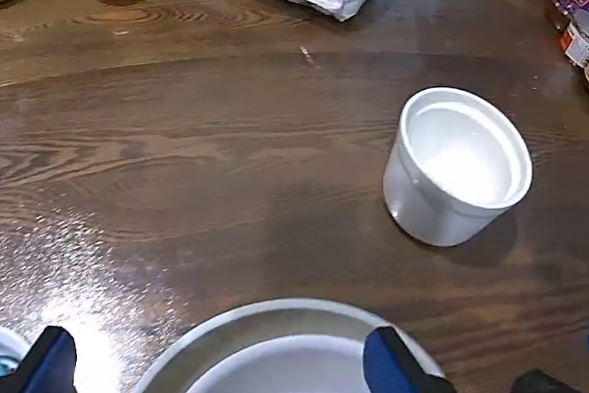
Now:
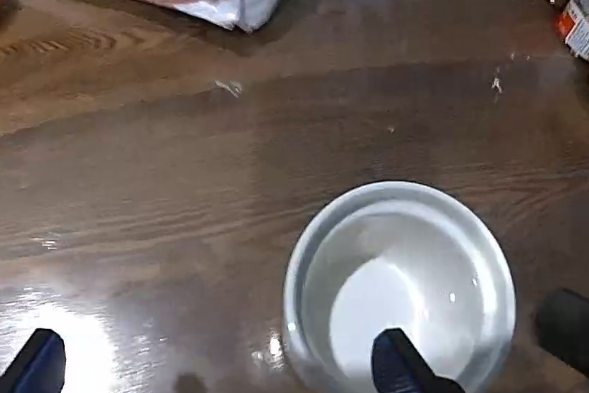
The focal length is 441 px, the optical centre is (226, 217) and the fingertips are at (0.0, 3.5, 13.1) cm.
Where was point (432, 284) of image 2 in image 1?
[476, 165]
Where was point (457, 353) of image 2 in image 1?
[496, 197]
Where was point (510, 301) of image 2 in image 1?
[528, 177]
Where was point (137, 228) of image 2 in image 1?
[277, 126]
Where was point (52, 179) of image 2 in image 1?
[210, 92]
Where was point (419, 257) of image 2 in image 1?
[468, 145]
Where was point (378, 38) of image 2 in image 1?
[430, 37]
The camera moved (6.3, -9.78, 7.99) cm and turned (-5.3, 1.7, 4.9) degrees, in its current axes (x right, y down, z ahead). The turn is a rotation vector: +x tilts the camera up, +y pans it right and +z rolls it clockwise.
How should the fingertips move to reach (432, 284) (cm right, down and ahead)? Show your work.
Same point in image 1: (476, 165)
Lens distortion: too large to triangulate
Depth ~ 17.0 cm
Right of the camera ~ 8.7 cm
Down from the camera ~ 2.8 cm
Offset = (right, down, depth) - fingertips = (8.7, 2.8, 17.0) - (0.0, 3.5, 13.1) = (8.7, -0.7, 3.9) cm
If I closed now, would that point be between the fingertips? no
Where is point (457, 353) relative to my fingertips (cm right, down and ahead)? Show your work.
Same point in image 1: (496, 197)
Lens distortion: too large to triangulate
Depth ~ 14.5 cm
Right of the camera ~ 8.8 cm
Down from the camera ~ 5.2 cm
Offset = (right, down, depth) - fingertips = (8.8, 5.2, 14.5) - (0.0, 3.5, 13.1) = (8.8, 1.7, 1.4) cm
If I closed now, would that point be between the fingertips? no
